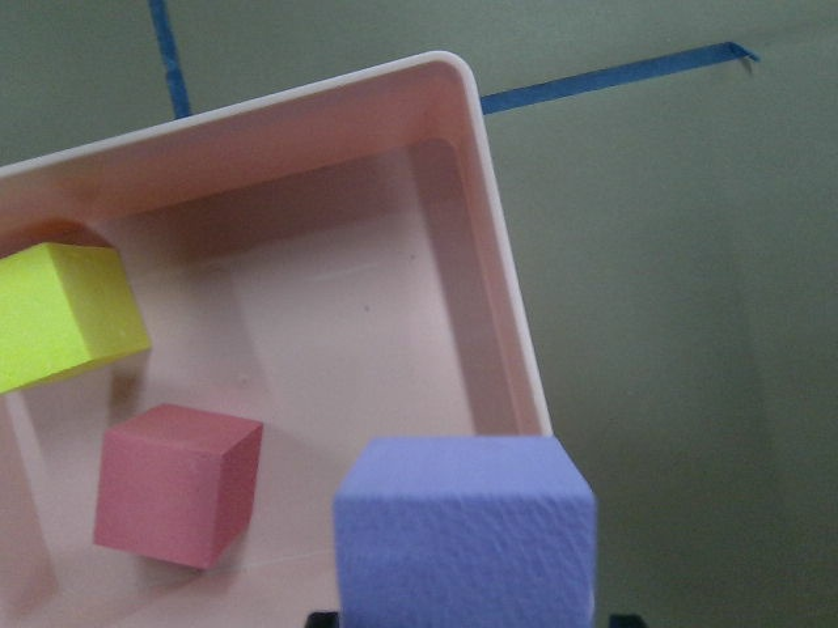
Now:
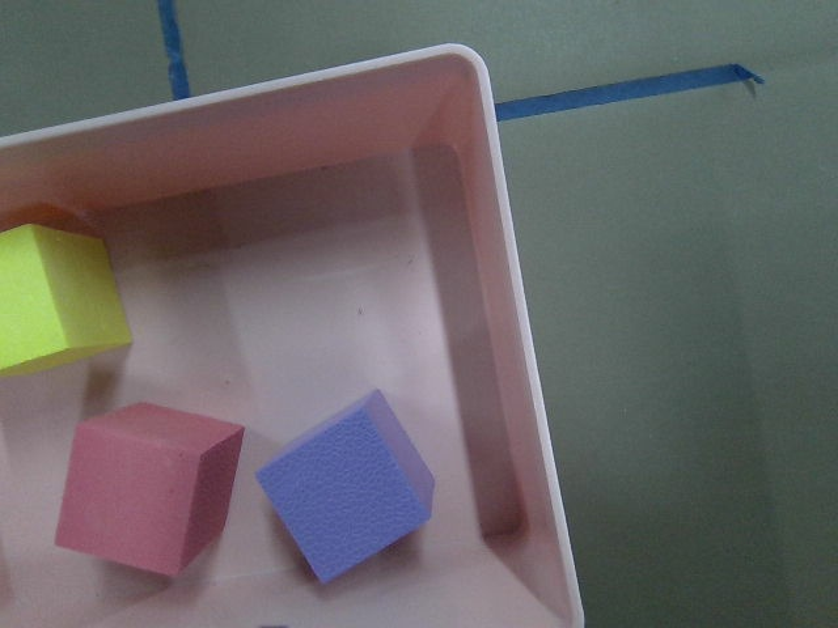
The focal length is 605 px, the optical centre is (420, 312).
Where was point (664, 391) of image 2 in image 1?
[667, 372]
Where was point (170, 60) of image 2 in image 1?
[167, 68]
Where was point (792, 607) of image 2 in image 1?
[799, 574]
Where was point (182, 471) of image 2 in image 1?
[206, 471]
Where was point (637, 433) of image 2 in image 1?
[642, 414]
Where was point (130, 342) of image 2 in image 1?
[149, 346]
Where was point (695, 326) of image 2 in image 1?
[697, 307]
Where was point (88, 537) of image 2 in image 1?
[122, 535]
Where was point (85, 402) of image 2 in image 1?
[111, 405]
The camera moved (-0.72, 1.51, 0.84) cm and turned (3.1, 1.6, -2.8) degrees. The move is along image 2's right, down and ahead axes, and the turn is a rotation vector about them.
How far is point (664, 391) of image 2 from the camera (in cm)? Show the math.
In image 1: (667, 372)
Lens distortion: small
Without the rotation = (667, 372) rotated by (-3.1, -1.6, 2.8) degrees = (645, 416)
Shift in y = 416 - 391 = 25 px
Pixels from centre = 416 - 312 = 104 px
Depth = (focal length * move down - pixels from centre * move ahead) / shift = (605 * 1.51 - 104 * 0.84) / 25 = (913.55 - 87.36) / 25 = 826.19 / 25 = 33.0 cm
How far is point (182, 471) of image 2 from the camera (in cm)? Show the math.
In image 1: (206, 471)
Lens distortion: small
Without the rotation = (206, 471) rotated by (-3.1, -1.6, 2.8) degrees = (175, 497)
Shift in y = 497 - 471 = 26 px
Pixels from centre = 497 - 312 = 185 px
Depth = (focal length * move down - pixels from centre * move ahead) / shift = (605 * 1.51 - 185 * 0.84) / 26 = (913.55 - 155.4) / 26 = 758.15 / 26 = 29.2 cm
